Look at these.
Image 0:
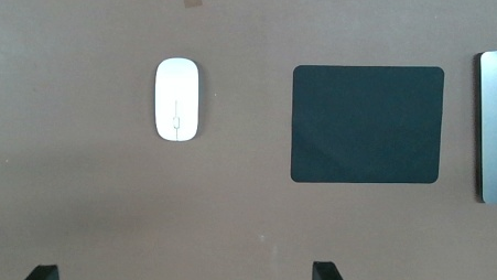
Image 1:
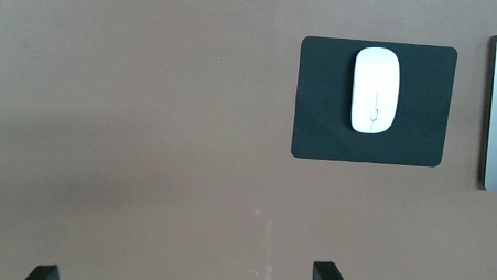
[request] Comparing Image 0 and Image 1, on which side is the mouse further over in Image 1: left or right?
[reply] Right
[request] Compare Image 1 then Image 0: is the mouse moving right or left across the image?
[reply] Left
